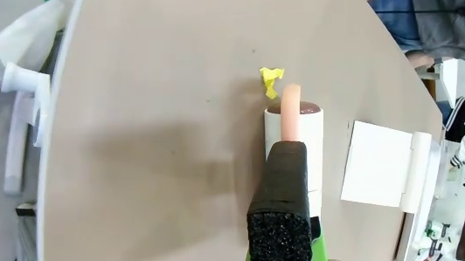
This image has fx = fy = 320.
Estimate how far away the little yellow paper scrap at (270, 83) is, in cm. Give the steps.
Physical size: about 2.4 cm
Opposite edges: (270, 98), (271, 69)
Apparent size = sqrt((271 - 270)^2 + (98 - 69)^2) = 29 px
Depth = focal length * physical size / apparent size = 320 * 2.4 / 29 = 26.5 cm
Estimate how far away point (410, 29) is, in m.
0.603
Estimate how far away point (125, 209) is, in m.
0.170
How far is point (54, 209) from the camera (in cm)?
13.7
